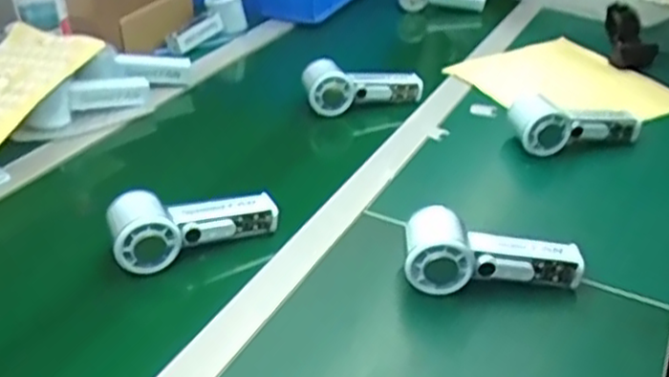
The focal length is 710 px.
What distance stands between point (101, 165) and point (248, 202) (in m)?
0.34

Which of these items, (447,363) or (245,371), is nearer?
(245,371)

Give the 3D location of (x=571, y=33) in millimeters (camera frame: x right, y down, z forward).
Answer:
(448, -294, 1352)

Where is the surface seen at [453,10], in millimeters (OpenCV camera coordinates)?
(225, -338, 1352)

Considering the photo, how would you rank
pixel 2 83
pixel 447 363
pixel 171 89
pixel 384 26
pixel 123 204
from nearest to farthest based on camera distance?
1. pixel 447 363
2. pixel 123 204
3. pixel 2 83
4. pixel 171 89
5. pixel 384 26

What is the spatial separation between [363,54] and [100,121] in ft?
2.27

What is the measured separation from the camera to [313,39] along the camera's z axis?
1.33 meters

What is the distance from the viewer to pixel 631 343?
0.61 meters

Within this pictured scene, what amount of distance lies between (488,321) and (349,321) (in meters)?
0.12

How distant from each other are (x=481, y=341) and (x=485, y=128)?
0.33 meters

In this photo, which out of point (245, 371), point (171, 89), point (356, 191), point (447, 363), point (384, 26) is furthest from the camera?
point (384, 26)

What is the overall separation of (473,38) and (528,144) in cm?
57.3

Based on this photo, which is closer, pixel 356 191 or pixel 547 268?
pixel 547 268

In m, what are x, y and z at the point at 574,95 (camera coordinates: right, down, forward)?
(0.369, -0.143, 1.095)

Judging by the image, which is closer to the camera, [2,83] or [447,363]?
[447,363]

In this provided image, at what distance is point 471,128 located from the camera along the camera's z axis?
87.4 centimetres

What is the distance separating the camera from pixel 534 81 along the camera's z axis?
108.8 centimetres

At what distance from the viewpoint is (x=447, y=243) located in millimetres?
591

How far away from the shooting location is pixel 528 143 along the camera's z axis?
825 mm

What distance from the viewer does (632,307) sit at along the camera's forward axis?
62.9 centimetres

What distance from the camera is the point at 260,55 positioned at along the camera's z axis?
1301mm

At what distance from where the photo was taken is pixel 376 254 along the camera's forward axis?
0.67 m

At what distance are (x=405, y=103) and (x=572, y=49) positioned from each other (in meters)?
0.28
